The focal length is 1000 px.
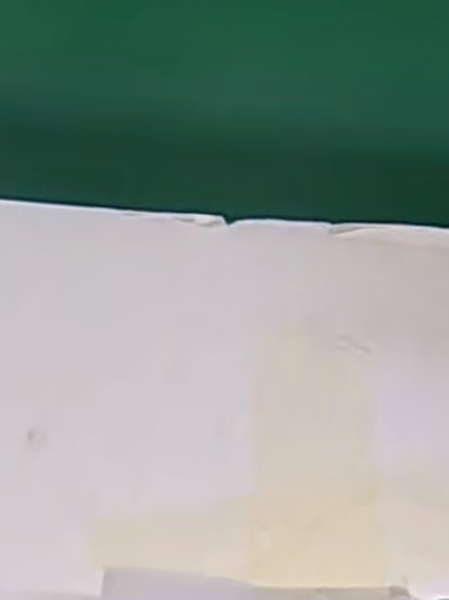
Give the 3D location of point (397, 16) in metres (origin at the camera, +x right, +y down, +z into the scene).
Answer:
(0.209, -0.342, 1.185)

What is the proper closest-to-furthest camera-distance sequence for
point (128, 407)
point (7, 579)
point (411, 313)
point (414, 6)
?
point (7, 579)
point (128, 407)
point (411, 313)
point (414, 6)

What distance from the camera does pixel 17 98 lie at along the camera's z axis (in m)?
1.220

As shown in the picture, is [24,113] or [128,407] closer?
[128,407]

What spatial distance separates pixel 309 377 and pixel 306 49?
877 millimetres

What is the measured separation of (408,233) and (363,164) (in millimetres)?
814

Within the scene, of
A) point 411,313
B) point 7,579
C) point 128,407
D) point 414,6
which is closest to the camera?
point 7,579

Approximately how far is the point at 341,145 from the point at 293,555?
93.4cm

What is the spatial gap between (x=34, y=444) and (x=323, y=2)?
93.5cm

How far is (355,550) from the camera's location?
344mm

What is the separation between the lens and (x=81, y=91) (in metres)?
1.225

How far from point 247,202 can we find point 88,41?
283 millimetres

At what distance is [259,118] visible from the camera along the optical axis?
48.09 inches

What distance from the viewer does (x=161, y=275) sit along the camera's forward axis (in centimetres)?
41.0

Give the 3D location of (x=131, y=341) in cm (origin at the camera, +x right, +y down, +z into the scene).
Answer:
(-3.6, 1.6, 39.0)

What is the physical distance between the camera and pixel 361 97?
47.78 inches

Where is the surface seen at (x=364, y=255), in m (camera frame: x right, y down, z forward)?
(0.059, -0.019, 0.422)

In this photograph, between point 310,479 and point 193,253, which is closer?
point 310,479

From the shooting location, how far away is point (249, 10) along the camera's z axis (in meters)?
1.183

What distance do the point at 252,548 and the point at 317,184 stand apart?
0.923 m

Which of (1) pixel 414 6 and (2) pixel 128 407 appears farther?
(1) pixel 414 6

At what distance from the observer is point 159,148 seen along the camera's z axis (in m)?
1.225

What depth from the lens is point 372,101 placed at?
121.6 cm
